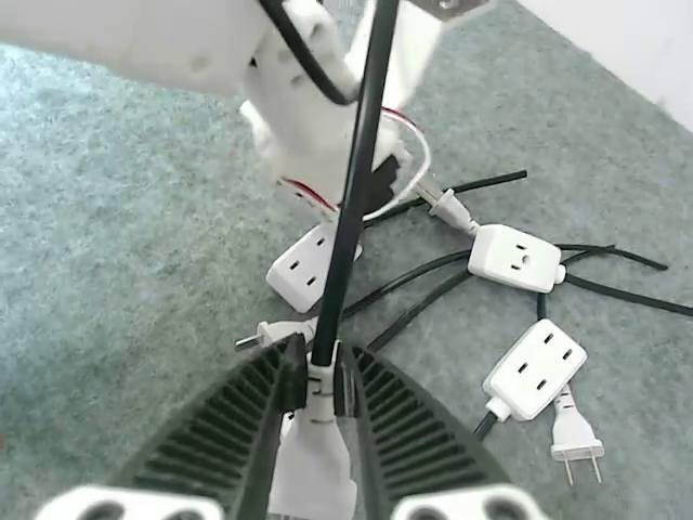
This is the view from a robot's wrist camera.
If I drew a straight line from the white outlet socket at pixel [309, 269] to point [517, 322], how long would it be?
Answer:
Approximately 4.9 in.
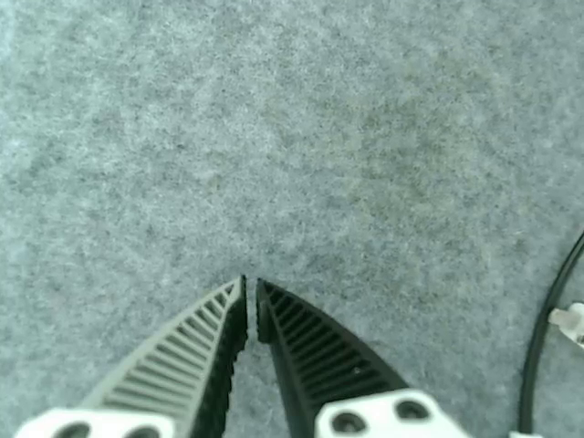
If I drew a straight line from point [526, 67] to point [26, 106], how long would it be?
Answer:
Approximately 8.0 in.
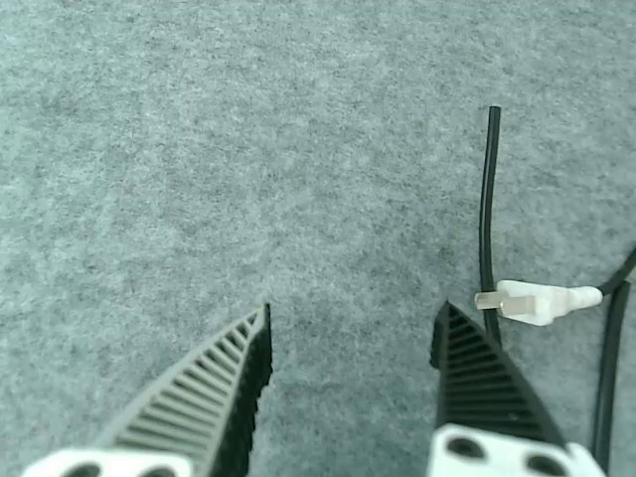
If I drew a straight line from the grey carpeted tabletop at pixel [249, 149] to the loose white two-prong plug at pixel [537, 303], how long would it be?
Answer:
Approximately 5.3 in.
